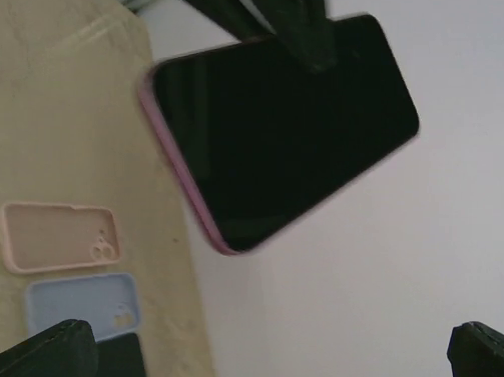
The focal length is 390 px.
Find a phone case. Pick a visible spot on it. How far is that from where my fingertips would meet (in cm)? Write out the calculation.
Where the fingertips would meet: at (271, 343), depth ≈ 9.6 cm
Phone case: at (44, 236), depth ≈ 43.0 cm
Ahead = object depth - fingertip depth = 43.0 - 9.6 = 33.4 cm
Right of the fingertips ≈ -24.8 cm
Down from the fingertips ≈ -0.1 cm
Straight-line distance = sqrt(ahead^2 + right^2 + down^2) = sqrt(33.4^2 + (-24.8)^2 + (-0.1)^2) = 41.6 cm
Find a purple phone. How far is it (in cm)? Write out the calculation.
Position in the image: (263, 136)
Edges: (249, 42), (326, 197)
Size in pixels = sqrt((326 - 249)^2 + (197 - 42)^2) = 173 px
True size ≈ 6.5 cm
Distance = focal length * true size / size in pixels = 390 * 6.5 / 173 = 14.7 cm
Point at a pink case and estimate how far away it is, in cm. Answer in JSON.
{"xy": [146, 96], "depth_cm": 12.1}
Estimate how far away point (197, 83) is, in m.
0.128
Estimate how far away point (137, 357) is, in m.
0.489
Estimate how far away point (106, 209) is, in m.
0.526
